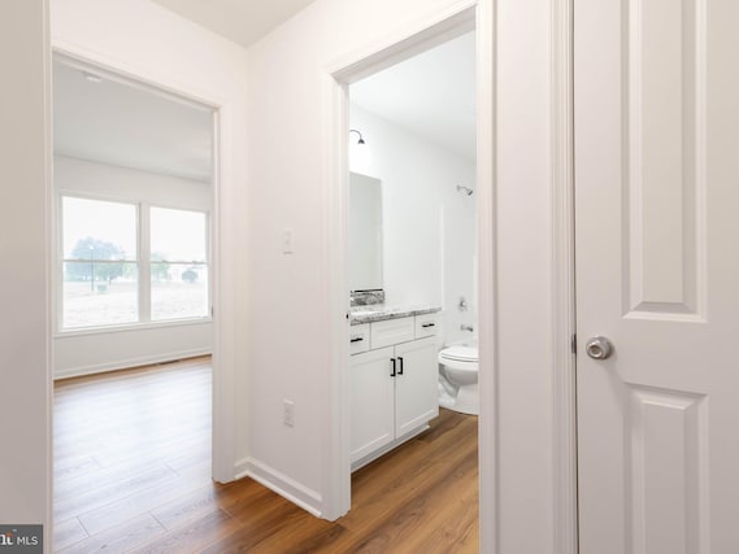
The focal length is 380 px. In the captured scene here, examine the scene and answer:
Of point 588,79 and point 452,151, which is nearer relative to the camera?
point 588,79

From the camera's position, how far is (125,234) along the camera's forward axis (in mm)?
5018

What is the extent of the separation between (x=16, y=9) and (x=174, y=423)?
3277 millimetres

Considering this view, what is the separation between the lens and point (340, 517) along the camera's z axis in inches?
69.8

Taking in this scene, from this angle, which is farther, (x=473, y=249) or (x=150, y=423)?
(x=473, y=249)

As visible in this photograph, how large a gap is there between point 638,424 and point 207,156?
489 cm

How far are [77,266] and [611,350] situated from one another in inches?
218

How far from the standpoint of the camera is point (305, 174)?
1.89 meters

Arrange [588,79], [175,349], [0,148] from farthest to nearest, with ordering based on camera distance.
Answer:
[175,349] → [588,79] → [0,148]

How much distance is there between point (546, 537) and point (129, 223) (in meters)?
5.60

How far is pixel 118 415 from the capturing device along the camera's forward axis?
3.13 m

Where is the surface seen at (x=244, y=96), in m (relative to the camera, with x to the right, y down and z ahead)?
(-0.73, -1.06, 2.23)

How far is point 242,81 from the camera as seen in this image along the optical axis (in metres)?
2.22

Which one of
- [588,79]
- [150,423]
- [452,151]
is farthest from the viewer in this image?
[452,151]

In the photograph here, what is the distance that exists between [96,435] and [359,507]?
2.10m

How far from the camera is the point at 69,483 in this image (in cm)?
206

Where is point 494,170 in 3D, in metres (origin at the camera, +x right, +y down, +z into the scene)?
(0.41, -0.35, 1.26)

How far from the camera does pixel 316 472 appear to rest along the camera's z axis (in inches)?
71.7

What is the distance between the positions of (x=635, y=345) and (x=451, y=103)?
8.19 ft

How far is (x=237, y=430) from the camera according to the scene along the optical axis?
7.06ft

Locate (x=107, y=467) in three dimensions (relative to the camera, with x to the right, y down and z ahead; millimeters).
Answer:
(-1552, 1129, 2246)

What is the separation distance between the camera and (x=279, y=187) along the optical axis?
2021 millimetres

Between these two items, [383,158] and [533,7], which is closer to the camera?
[533,7]
